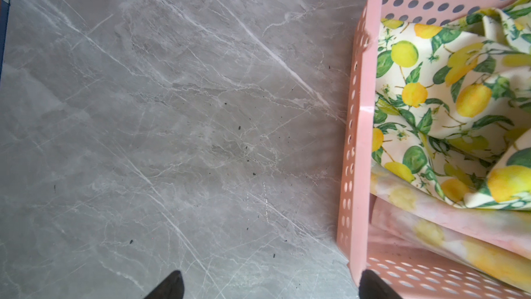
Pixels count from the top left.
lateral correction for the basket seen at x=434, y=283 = Right
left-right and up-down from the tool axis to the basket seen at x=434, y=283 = 0.127 m to the right, then 0.056 m down
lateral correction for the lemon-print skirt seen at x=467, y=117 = Right
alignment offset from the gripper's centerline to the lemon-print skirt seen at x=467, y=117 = 0.186 m to the right, then 0.045 m up
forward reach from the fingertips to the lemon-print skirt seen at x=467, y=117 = 0.126 m
